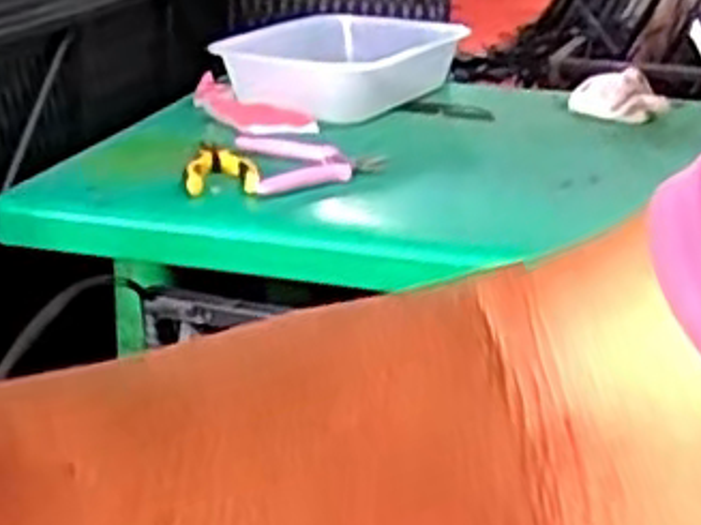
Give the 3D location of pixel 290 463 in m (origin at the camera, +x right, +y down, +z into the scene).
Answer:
(-0.011, 0.038, 0.228)

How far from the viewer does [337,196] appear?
39.74 inches

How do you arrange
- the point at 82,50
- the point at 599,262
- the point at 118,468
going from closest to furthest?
the point at 118,468 → the point at 599,262 → the point at 82,50

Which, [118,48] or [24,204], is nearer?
[24,204]

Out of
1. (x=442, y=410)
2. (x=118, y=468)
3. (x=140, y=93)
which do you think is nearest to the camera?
(x=118, y=468)

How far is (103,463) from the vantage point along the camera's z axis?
0.681ft

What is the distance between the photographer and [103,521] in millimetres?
205

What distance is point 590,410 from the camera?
9.90 inches

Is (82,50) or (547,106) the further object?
(547,106)

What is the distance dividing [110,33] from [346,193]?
317 mm

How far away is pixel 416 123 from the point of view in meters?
1.24

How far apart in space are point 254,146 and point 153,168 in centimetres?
10.4

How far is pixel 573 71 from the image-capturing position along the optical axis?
145.3 cm

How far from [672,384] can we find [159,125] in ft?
3.42

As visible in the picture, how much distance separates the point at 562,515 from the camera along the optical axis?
259mm

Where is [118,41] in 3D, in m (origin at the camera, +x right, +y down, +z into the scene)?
(-0.233, -0.222, 1.179)

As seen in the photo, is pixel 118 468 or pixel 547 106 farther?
pixel 547 106

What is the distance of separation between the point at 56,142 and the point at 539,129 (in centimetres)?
50.4

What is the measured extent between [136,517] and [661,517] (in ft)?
0.36

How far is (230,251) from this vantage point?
95.5 centimetres

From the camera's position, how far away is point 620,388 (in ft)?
0.82

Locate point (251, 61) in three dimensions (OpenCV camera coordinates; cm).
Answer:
(-10.4, -21.1, 123.8)

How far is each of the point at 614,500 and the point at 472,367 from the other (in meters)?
0.04
